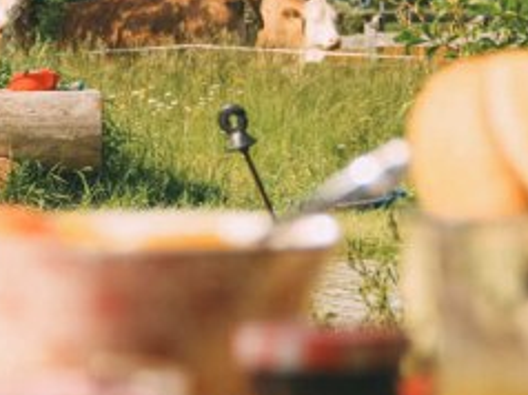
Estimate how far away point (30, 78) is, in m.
13.09
